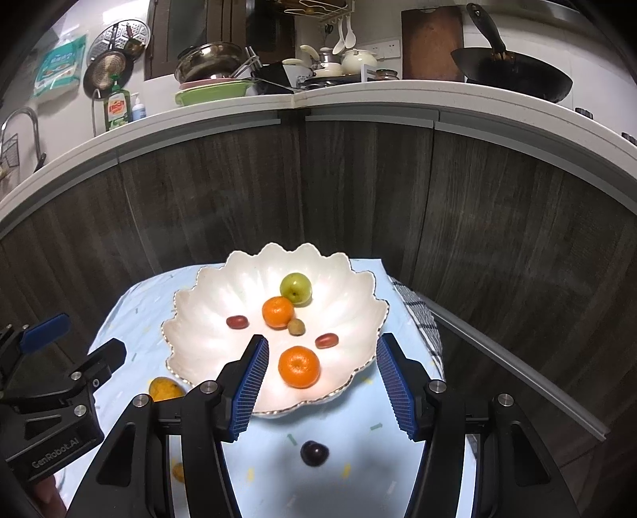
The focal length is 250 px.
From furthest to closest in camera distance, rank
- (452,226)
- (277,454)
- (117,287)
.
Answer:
(117,287) → (452,226) → (277,454)

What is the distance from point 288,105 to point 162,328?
545mm

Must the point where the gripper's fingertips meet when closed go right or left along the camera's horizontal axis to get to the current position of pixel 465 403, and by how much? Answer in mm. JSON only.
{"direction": "right", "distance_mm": 47}

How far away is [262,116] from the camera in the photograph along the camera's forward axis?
48.6cm

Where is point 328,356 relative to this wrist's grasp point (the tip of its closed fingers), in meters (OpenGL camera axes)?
(0.007, -0.066, -0.164)

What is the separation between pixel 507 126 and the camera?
20.3cm

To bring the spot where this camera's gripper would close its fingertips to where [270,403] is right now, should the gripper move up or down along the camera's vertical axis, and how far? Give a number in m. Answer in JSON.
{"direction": "down", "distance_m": 0.105}

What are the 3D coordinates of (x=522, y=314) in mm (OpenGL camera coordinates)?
(312, -63, -281)

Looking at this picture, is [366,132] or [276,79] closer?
[366,132]

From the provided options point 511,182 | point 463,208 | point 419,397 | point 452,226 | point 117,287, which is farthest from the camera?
point 117,287

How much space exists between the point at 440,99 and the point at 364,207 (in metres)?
0.28

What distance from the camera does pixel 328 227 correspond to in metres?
0.62

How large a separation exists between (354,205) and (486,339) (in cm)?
38.1

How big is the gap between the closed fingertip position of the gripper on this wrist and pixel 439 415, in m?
0.08

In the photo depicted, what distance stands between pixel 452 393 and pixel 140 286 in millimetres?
549

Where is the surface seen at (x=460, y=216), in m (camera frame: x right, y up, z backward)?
(0.212, 0.088, -0.326)

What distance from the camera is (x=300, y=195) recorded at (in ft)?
2.19

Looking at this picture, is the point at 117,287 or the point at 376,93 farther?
the point at 117,287

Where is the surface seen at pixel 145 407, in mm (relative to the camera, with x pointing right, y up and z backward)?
(-59, -45, -57)

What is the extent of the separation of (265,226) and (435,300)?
465 mm

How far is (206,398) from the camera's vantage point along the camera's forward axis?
2.66 inches

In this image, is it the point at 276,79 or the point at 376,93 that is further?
the point at 276,79

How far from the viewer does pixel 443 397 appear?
0.07m

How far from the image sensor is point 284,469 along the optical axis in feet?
0.60

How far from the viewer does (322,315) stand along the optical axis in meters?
0.35

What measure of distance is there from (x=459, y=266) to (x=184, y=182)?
0.57m

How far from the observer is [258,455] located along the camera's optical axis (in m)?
0.20
